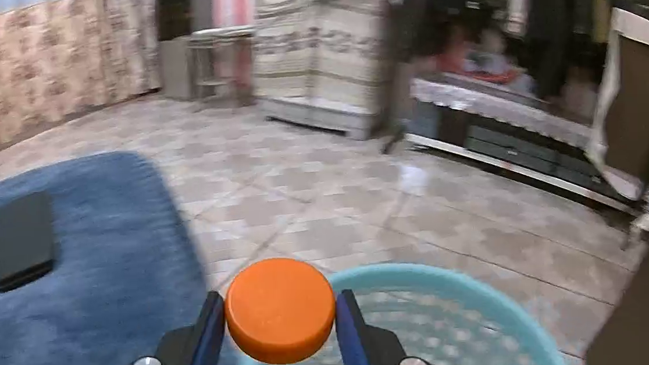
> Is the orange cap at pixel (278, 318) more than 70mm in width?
no
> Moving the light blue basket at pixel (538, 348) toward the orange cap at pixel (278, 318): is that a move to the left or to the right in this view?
left
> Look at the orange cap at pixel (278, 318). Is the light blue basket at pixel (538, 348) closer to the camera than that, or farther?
farther
